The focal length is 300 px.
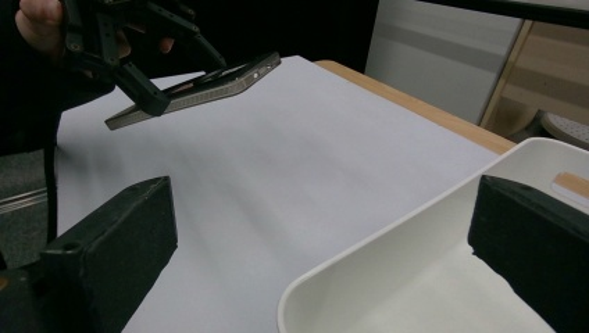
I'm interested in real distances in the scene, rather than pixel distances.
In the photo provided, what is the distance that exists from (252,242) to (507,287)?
216 mm

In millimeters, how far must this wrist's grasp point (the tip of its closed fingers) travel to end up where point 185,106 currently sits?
156

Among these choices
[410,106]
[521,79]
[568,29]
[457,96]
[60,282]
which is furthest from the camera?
[457,96]

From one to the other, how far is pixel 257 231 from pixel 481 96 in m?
1.466

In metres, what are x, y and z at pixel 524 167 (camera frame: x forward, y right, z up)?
(0.265, 0.204, -0.001)

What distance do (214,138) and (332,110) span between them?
20.0cm

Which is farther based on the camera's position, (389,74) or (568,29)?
(389,74)

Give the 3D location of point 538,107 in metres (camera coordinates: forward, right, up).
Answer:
(1.227, 1.002, 0.241)

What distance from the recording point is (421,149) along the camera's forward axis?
0.413 metres

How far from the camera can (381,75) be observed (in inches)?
70.28

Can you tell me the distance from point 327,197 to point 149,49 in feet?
0.769

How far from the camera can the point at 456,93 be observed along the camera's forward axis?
4.806 feet

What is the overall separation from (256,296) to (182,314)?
0.055 metres

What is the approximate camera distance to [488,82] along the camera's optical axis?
52.64 inches

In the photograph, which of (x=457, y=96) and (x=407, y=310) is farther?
(x=457, y=96)

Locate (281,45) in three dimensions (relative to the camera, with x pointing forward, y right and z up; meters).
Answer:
(1.282, -0.053, 0.515)

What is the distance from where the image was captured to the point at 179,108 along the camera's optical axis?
0.755 feet

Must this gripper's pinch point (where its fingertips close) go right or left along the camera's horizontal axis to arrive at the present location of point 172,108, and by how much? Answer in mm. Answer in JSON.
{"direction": "left", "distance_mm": 102}

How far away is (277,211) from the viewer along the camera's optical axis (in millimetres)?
309

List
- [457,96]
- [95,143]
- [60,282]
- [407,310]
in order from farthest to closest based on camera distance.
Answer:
1. [457,96]
2. [95,143]
3. [407,310]
4. [60,282]

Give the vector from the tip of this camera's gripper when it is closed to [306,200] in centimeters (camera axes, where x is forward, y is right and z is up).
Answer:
(21.1, 0.5, -3.0)

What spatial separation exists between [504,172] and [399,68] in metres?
1.572

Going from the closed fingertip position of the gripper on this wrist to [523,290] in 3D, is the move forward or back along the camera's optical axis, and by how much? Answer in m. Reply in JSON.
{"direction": "back", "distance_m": 0.038}

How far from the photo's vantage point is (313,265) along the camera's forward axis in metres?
0.257

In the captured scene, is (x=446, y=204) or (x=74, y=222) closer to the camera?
(x=446, y=204)

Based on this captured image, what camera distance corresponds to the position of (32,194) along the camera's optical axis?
1210 millimetres

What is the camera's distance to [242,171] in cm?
36.2
